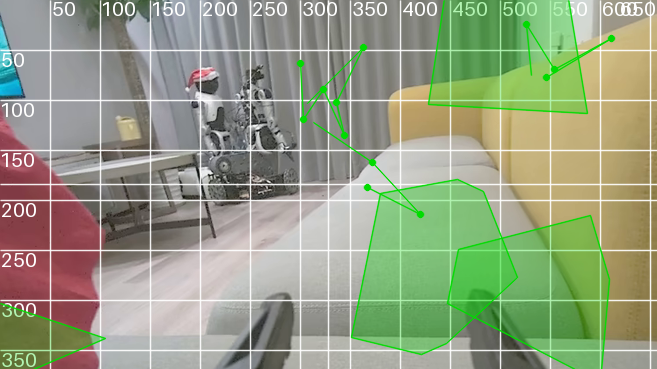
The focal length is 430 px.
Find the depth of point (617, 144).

Estimated at 0.48 metres.

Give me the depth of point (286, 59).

3.97 metres, roughly.

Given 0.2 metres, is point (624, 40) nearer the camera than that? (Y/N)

N

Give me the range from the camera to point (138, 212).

Roughly 3.33 metres from the viewpoint.

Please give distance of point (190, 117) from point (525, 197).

The distance is about 3.60 metres.

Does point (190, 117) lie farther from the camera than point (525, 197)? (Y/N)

Y

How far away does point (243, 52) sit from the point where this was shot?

Around 4.05 metres.

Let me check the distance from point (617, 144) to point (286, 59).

Around 3.69 metres.

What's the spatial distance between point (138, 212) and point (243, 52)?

roughly 1.64 metres

